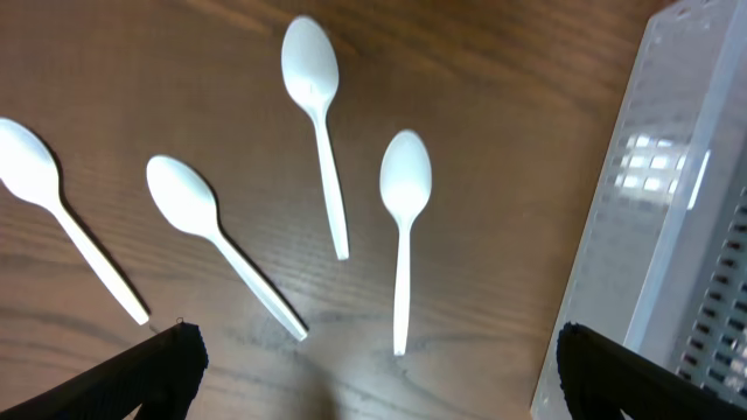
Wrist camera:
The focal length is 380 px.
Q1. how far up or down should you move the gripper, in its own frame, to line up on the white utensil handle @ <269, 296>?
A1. Down by 4.3 in.

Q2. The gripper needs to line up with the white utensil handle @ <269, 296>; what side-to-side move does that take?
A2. Left by 3.1 in.

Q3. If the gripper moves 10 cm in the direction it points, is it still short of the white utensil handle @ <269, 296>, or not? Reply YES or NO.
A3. YES.

